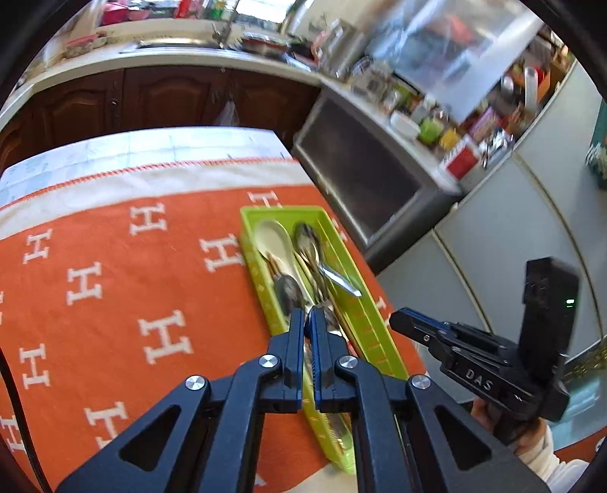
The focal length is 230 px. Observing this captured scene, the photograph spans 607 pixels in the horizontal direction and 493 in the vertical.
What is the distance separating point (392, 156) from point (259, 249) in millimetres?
545

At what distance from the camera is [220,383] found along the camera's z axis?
0.070 meters

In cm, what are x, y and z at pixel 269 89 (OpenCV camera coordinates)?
(-12.0, -62.2, 69.8)

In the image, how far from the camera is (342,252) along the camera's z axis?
289 millimetres

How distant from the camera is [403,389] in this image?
0.066m

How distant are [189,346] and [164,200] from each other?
0.634 ft

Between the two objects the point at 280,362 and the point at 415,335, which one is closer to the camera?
the point at 280,362

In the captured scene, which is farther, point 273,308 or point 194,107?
point 194,107

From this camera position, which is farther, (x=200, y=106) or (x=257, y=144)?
(x=200, y=106)

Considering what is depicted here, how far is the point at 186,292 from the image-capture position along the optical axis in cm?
21.9

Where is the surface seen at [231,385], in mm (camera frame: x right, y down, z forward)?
(-23, 41, 65)

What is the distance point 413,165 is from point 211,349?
63.2 cm

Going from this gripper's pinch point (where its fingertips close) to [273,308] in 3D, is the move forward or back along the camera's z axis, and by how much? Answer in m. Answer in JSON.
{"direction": "forward", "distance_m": 0.081}

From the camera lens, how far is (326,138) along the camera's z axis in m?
0.805

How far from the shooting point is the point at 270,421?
0.181m

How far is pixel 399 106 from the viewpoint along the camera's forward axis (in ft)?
2.352

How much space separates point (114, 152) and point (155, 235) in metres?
0.215

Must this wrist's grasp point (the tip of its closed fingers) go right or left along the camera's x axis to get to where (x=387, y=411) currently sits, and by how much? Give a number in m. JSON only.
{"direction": "right", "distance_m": 0.025}

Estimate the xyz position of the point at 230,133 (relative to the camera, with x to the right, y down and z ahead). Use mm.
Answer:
(-152, -261, 425)

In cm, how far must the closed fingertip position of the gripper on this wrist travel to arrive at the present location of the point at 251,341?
11.6

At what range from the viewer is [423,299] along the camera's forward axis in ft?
2.064

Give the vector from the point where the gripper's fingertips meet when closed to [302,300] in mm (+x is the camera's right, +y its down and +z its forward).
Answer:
(1, 10, 109)

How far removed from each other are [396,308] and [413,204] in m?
0.339

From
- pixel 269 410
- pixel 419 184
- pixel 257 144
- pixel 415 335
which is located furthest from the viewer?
pixel 419 184

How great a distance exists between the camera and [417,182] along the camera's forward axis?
570 mm

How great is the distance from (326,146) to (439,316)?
0.711 meters

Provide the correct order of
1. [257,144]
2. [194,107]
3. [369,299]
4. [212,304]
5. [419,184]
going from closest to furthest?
1. [212,304]
2. [369,299]
3. [257,144]
4. [419,184]
5. [194,107]
